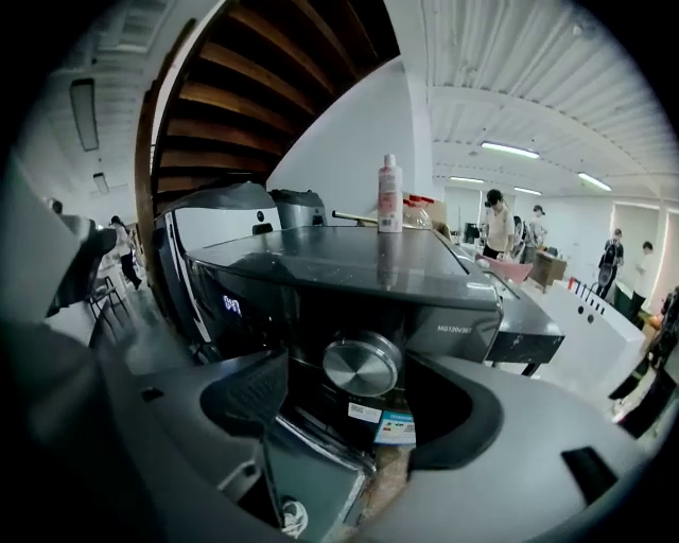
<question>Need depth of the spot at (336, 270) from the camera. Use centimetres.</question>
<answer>15.7 centimetres.</answer>
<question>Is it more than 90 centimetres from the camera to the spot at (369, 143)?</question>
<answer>Yep.</answer>
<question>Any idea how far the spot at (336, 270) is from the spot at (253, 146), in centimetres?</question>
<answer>177.0 centimetres.</answer>
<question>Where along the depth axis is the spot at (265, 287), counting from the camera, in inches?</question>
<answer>6.1 inches.</answer>
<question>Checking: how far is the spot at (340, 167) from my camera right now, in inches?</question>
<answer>56.1 inches.</answer>
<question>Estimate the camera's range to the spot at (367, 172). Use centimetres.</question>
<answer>137.2 centimetres.</answer>
